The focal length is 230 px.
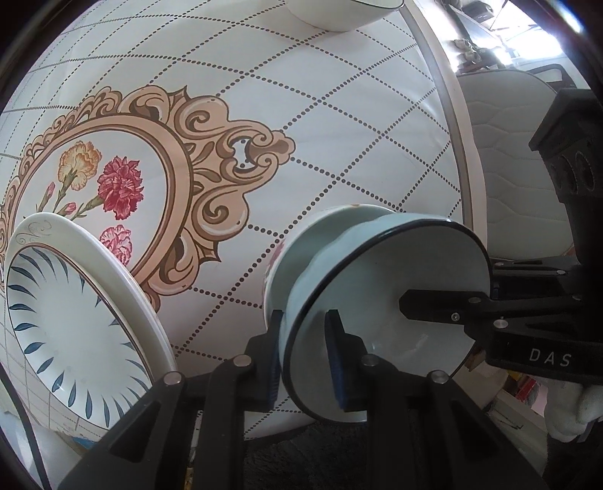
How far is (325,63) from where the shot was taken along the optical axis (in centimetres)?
14.9

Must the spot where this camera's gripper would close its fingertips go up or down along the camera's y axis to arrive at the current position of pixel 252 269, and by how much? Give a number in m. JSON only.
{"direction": "up", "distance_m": 0.025}

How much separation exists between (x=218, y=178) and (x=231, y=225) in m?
0.035

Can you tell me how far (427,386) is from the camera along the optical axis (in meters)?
0.062

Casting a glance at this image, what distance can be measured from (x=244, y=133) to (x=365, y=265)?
12.4cm

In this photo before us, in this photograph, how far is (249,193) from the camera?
158 millimetres

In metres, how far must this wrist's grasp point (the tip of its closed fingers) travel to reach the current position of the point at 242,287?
0.061

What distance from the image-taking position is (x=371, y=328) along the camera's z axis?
0.138m

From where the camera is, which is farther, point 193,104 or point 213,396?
point 193,104

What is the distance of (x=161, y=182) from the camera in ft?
0.453

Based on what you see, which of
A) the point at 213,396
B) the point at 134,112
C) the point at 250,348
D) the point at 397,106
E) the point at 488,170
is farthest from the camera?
the point at 488,170

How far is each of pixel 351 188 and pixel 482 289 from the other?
0.406 feet

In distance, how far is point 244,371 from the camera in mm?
72

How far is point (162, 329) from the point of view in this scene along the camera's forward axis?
4.70 inches

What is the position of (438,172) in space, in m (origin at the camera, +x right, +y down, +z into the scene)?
(0.140, -0.086, 0.199)

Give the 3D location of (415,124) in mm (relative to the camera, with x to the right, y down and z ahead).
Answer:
(112, -130, 182)

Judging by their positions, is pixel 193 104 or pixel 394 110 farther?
pixel 394 110

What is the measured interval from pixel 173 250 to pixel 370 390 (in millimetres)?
152

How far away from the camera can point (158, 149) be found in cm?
13.1

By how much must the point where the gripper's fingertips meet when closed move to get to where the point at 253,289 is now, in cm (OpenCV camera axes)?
(-3.8, -0.9, 4.2)

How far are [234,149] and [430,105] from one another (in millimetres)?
209

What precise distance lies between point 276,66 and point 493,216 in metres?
0.444

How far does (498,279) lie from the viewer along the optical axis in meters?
0.108

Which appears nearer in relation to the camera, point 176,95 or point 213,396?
point 213,396

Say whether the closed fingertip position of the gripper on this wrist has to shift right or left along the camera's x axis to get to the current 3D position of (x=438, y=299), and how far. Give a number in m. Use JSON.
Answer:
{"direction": "right", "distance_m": 0.075}

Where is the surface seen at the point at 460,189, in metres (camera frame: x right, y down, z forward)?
(0.181, -0.075, 0.212)

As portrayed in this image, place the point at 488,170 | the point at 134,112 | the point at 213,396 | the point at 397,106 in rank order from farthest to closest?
the point at 488,170 → the point at 397,106 → the point at 134,112 → the point at 213,396
